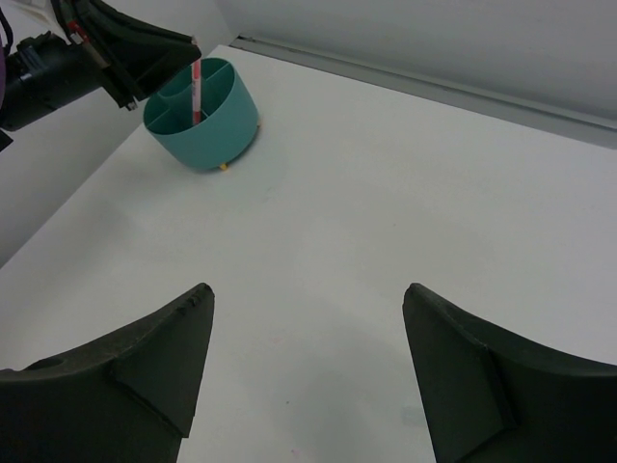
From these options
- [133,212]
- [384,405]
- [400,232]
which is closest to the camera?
[384,405]

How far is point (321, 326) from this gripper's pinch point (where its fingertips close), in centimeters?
26.1

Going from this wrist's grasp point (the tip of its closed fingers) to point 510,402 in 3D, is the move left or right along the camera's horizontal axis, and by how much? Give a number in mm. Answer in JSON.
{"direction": "right", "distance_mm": 39}

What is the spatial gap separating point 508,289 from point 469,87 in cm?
30.3

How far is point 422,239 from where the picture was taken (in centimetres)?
40.9

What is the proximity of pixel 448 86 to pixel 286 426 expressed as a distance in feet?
1.571

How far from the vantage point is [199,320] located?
0.128 metres

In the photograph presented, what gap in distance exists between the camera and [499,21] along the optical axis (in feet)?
1.431

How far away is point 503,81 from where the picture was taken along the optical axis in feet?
1.618

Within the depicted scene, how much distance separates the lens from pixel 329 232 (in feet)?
1.479

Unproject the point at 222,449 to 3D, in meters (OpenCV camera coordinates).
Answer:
(-0.089, 0.212, 0.369)

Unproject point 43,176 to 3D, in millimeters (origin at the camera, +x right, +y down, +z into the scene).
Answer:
(-495, -107, 690)

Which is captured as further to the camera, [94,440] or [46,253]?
[46,253]

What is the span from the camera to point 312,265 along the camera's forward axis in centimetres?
43.7

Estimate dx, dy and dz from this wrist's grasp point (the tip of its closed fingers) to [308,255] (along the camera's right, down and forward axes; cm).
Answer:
(-0.3, 0.1, 29.7)

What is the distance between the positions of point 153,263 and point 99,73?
255 millimetres

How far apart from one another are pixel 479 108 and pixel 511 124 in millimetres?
57

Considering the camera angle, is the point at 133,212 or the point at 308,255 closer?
the point at 308,255

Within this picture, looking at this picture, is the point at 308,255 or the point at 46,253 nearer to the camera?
the point at 308,255

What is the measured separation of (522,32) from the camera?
0.431m

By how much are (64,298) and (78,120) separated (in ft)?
1.143

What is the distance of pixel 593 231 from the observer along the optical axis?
1.171ft

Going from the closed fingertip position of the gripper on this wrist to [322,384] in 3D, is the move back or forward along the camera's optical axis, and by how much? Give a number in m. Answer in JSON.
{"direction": "forward", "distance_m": 0.220}

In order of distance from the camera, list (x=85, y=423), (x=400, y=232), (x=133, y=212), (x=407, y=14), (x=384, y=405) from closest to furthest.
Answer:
1. (x=85, y=423)
2. (x=384, y=405)
3. (x=400, y=232)
4. (x=407, y=14)
5. (x=133, y=212)

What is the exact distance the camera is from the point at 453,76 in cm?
53.7

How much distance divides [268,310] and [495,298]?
0.235 metres

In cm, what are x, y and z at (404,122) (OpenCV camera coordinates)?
(12.0, -14.7, 49.8)
